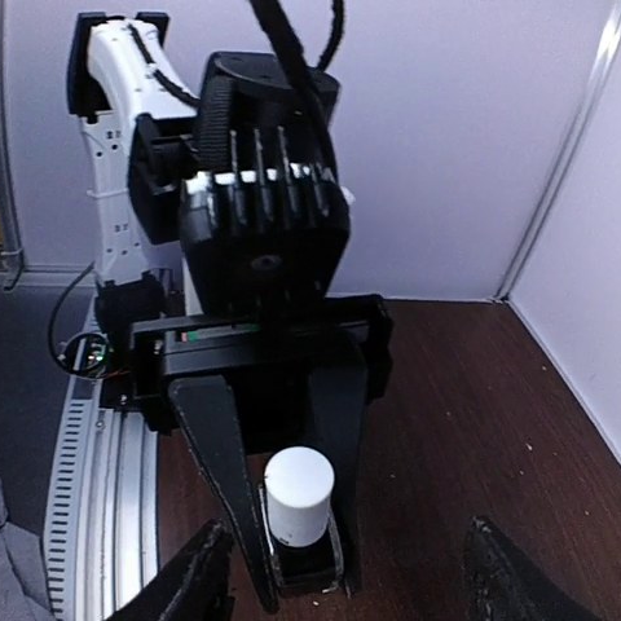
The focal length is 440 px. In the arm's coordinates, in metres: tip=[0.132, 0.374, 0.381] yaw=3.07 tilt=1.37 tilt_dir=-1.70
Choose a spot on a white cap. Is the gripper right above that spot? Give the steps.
White cap: pixel (299, 478)
Where the gripper would land: (326, 579)
Offset right in the picture ≈ -0.013 m
Offset up in the picture ≈ 0.011 m
Picture right, in the arm's axes = (cos(yaw), sin(yaw)) = (cos(3.07), sin(3.07)) = (-0.997, 0.072)
Picture up, in the arm's axes = (-sin(yaw), cos(yaw)) = (-0.072, -0.997)
Move = offset right * picture right + offset up * picture up = -0.013 * (-0.997, 0.072) + 0.011 * (-0.072, -0.997) = (0.012, -0.012) m
Target = tip + move = (0.132, 0.374) + (0.012, -0.012) = (0.144, 0.362) m
Length of the move = sqrt(0.012^2 + (-0.012)^2) = 0.017 m
Lined up (within 0.02 m)? 0.017 < 0.02, so yes
